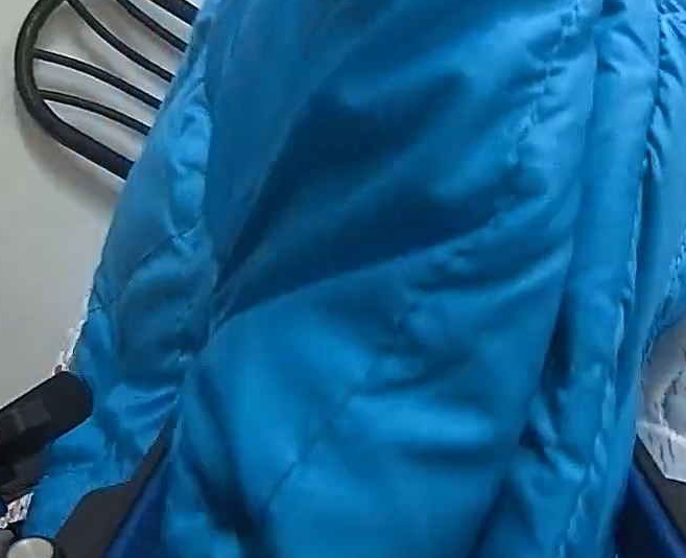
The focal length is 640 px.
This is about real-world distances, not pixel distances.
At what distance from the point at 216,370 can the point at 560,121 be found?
6.5 centimetres

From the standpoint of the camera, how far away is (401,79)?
0.292 feet

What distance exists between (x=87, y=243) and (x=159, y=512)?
1154 millimetres

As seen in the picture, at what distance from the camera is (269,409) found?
0.303 feet

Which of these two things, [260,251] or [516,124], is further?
[260,251]

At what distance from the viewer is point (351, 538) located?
82 mm

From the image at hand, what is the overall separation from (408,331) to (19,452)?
159 mm

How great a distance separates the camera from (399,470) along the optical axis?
83 millimetres

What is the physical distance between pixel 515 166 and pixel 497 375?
0.029 metres

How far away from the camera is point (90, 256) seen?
116.0cm

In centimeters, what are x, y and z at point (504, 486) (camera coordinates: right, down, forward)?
(2.3, 3.0, 8.7)

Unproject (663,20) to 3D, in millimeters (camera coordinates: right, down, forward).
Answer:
(60, -49, 104)

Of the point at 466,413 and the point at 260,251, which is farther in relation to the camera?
the point at 260,251

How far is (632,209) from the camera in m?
0.092

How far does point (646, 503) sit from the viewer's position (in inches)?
3.42

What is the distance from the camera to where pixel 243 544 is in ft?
0.296

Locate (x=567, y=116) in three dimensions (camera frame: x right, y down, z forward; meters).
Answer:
(0.032, -0.023, 0.086)

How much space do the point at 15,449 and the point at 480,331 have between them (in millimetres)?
167

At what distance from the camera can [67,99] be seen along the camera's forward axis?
41.13 inches
